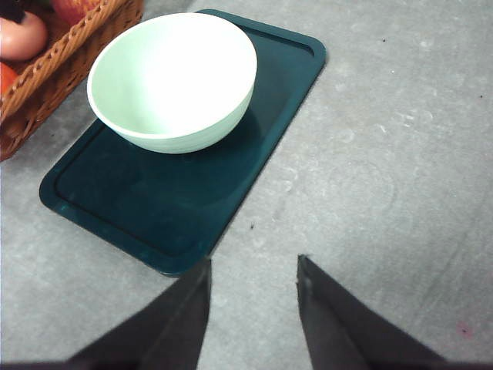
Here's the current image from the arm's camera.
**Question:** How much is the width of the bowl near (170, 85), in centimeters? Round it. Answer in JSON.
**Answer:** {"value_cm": 13}

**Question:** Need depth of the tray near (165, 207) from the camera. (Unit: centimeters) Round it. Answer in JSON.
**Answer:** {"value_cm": 28}

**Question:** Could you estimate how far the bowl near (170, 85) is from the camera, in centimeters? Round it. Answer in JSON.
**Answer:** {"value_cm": 33}

